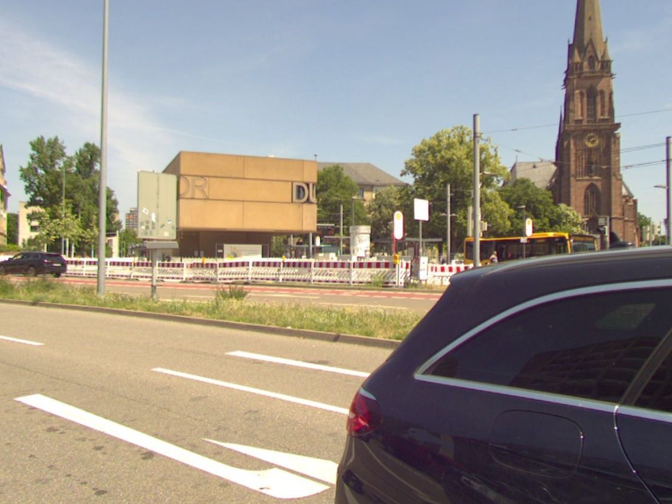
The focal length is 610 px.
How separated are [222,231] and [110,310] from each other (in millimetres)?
25106

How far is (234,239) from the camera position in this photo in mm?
42351

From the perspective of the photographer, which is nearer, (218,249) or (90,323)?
(90,323)

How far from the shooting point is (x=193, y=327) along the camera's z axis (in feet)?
37.5

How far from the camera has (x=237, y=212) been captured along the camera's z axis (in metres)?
38.9

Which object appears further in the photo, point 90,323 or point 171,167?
point 171,167

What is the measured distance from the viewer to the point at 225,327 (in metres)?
11.0

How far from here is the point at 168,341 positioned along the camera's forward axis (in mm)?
9650

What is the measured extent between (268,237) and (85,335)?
33.5 meters

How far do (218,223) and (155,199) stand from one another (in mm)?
23597

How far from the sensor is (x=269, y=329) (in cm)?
1030

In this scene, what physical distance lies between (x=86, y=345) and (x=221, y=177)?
29839mm

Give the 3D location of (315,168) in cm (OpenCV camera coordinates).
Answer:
(-159, -545, 4097)

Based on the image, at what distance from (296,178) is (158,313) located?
2840 centimetres

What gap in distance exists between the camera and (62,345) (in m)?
9.47

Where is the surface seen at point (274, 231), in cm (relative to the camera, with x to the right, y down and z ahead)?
(-421, -132, 3984)

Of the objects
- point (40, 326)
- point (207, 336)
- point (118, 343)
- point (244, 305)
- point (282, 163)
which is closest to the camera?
point (118, 343)

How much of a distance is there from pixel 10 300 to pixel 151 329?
780 centimetres

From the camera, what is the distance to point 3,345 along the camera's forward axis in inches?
372

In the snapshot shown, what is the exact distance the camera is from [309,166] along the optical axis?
40.8m

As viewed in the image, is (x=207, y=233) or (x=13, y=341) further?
(x=207, y=233)

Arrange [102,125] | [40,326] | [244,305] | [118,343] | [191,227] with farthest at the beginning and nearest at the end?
1. [191,227]
2. [102,125]
3. [244,305]
4. [40,326]
5. [118,343]

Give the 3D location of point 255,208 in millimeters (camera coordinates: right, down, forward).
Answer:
(-5379, -2737, 39344)
